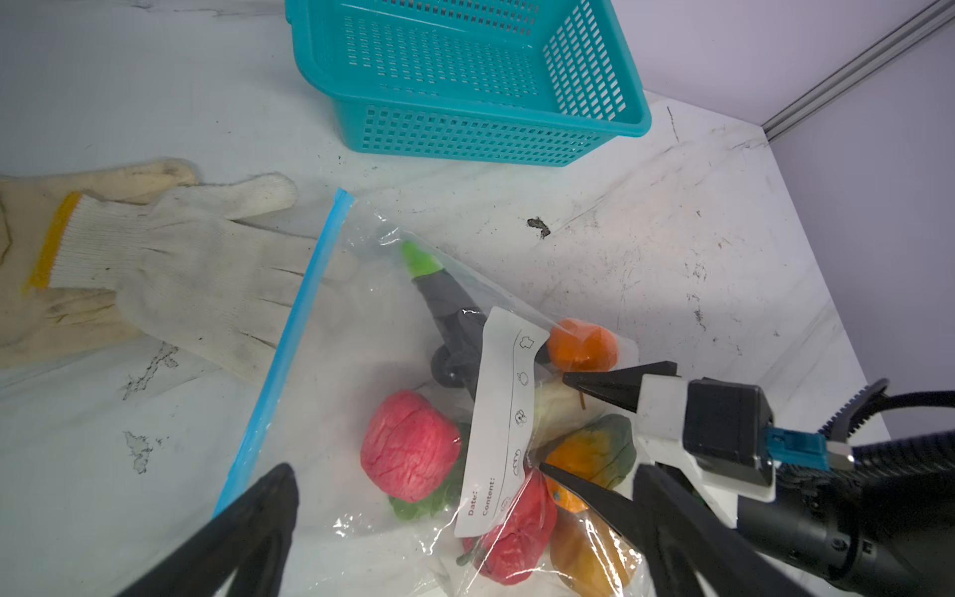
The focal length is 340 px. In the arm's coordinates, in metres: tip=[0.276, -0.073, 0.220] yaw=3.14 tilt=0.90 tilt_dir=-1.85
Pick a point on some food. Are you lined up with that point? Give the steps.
Food: pixel (413, 438)
Where the gripper would land if it went straight down: (394, 462)
Gap right in the image ~ 0.011 m
Gap up in the image ~ 0.014 m
Image right, in the arm's axes = (cos(yaw), sin(yaw)) = (cos(3.14), sin(3.14)) = (-1.000, 0.002)
Image up, in the arm's axes = (-sin(yaw), cos(yaw)) = (-0.002, -1.000)
Move = gap right * image right + gap up * image up = 0.011 * (-1.000, 0.002) + 0.014 * (-0.002, -1.000) = (-0.011, -0.014) m
Target = tip + move = (0.276, -0.073) + (-0.011, -0.014) = (0.265, -0.087) m
Distance to move = sqrt((-0.011)**2 + (-0.014)**2) = 0.018 m
Lined up (within 0.02 m)? 0.018 < 0.02, so yes
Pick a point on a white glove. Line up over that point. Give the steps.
White glove: pixel (204, 276)
Where the gripper would land if it went straight down: (394, 462)
Gap right in the image ~ -0.147 m
Gap up in the image ~ 0.123 m
Image right, in the arm's axes = (cos(yaw), sin(yaw)) = (cos(3.14), sin(3.14)) = (-1.000, 0.002)
Image up, in the arm's axes = (-sin(yaw), cos(yaw)) = (-0.002, -1.000)
Move = gap right * image right + gap up * image up = -0.147 * (-1.000, 0.002) + 0.123 * (-0.002, -1.000) = (0.147, -0.123) m
Target = tip + move = (0.276, -0.073) + (0.147, -0.123) = (0.423, -0.196) m
Distance to move = sqrt(0.147**2 + (-0.123)**2) = 0.192 m
Lined up already (within 0.02 m)? 0.192 >= 0.02, so no
